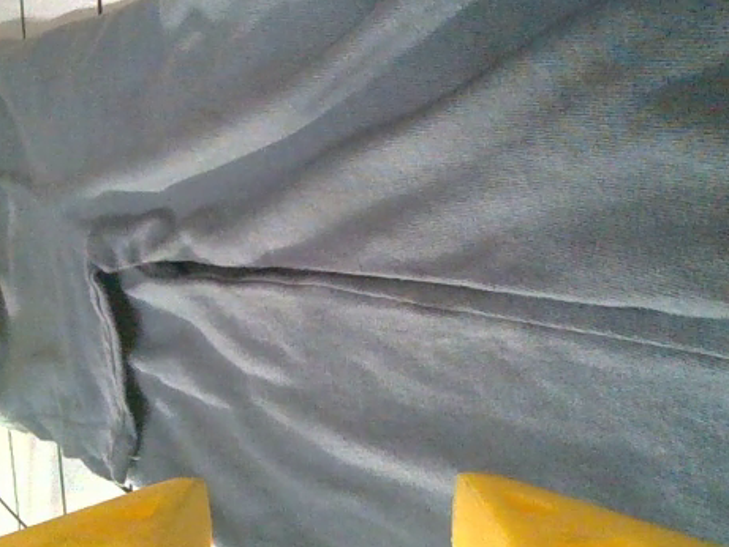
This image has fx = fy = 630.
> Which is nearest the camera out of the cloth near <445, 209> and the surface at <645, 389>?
surface at <645, 389>
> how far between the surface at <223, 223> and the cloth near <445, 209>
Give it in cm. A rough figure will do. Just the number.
9
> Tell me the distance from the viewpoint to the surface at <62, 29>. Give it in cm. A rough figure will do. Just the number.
31
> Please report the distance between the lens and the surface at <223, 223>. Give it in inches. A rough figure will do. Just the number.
9
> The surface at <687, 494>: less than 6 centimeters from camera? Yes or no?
no
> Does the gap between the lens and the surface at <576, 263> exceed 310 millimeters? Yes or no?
no
